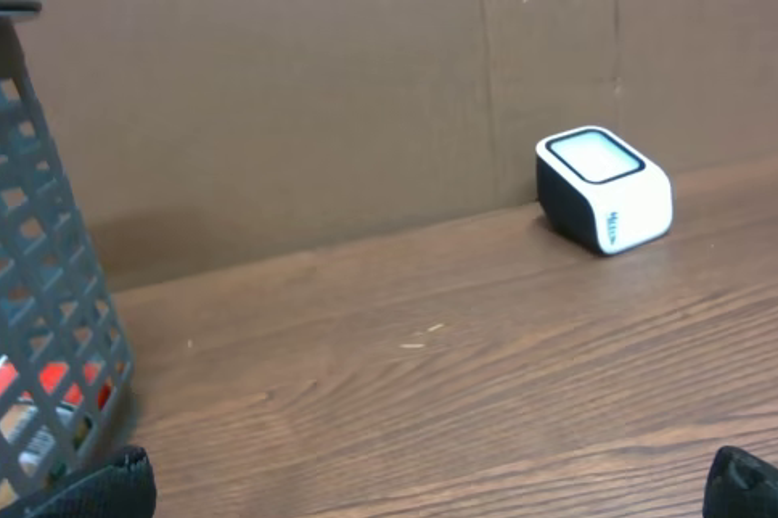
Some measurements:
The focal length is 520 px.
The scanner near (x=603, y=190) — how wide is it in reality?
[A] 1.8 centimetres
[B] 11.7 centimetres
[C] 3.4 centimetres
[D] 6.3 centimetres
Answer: [B]
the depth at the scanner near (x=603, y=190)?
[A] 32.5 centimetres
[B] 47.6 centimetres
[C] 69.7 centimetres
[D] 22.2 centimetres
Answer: [B]
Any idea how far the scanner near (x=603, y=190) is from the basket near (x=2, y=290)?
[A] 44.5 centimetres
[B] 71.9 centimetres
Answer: [A]
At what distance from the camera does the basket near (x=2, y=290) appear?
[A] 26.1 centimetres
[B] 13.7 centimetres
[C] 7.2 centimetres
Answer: [A]
